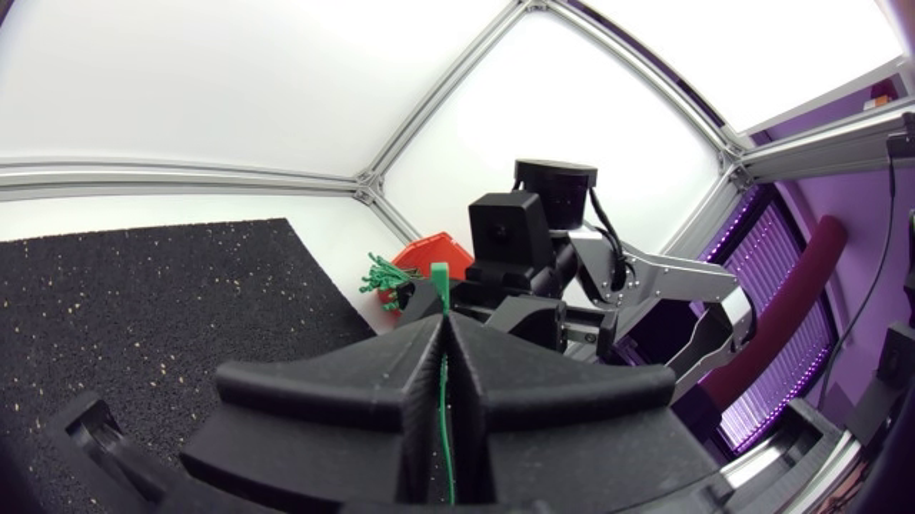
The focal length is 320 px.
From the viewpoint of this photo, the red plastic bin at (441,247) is 0.715 m away.
